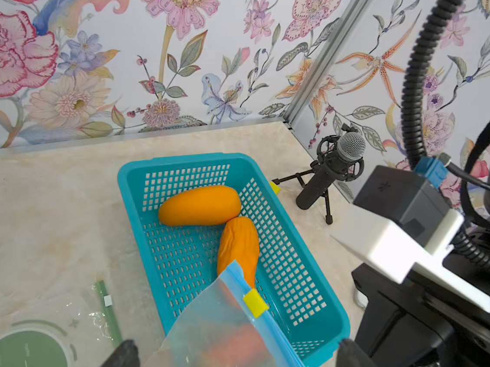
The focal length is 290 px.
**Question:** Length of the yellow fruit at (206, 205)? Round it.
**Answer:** 15 cm.

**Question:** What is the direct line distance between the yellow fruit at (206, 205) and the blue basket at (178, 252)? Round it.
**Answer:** 9 cm.

